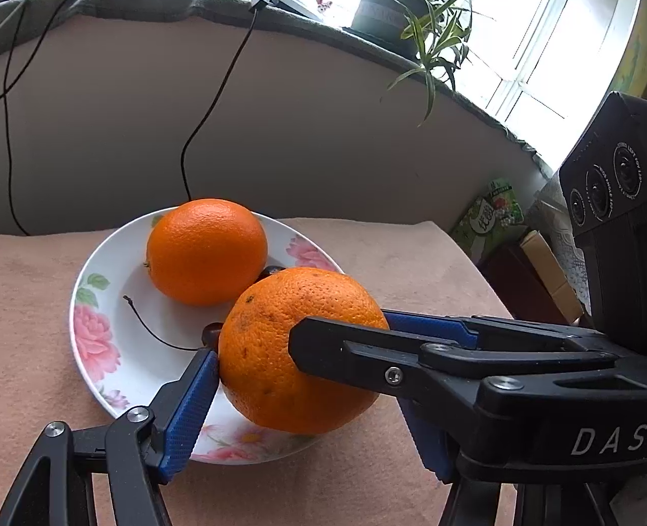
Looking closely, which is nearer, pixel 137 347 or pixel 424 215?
pixel 137 347

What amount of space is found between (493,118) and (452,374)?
656mm

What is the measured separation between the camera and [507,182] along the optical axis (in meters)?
0.68

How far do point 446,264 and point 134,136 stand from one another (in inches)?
15.41

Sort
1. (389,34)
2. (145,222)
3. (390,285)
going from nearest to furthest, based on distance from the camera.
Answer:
(145,222) < (390,285) < (389,34)

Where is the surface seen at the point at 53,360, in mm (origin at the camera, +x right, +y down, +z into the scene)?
(-153, 55, 118)

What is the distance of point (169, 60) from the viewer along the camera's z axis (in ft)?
0.77

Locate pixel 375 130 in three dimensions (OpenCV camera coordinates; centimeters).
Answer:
(8.1, -20.0, 43.4)

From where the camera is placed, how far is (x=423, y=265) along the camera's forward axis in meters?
0.33

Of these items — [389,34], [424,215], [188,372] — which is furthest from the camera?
[424,215]

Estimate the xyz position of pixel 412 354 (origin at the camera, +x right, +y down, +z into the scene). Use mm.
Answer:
(24, 24, 78)

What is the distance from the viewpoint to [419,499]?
0.14 m

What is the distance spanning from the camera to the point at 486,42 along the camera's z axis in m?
1.19

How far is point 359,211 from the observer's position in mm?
557

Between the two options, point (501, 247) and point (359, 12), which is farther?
point (501, 247)

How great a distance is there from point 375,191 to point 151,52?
0.42 m

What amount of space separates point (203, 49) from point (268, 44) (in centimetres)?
7.1

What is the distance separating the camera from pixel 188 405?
0.258 ft

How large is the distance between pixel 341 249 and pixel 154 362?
19.8 centimetres

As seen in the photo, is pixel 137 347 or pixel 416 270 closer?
pixel 137 347

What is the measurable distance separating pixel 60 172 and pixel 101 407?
0.28m

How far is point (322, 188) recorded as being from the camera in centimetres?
47.4

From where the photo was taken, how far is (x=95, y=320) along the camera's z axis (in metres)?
0.13
